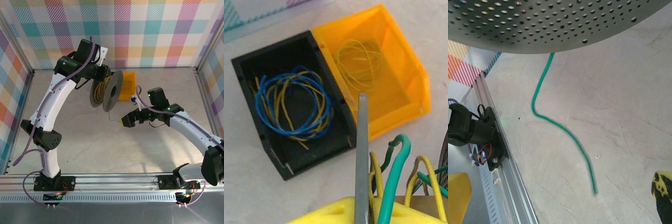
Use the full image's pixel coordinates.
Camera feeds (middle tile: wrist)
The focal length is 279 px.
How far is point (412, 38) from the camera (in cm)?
50.9
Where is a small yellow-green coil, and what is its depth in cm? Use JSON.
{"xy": [358, 64], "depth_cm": 47.3}
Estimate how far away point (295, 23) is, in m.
0.505
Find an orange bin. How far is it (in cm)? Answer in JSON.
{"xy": [407, 89], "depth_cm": 46.2}
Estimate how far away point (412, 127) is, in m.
0.455
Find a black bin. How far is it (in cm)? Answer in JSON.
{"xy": [248, 71], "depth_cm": 40.1}
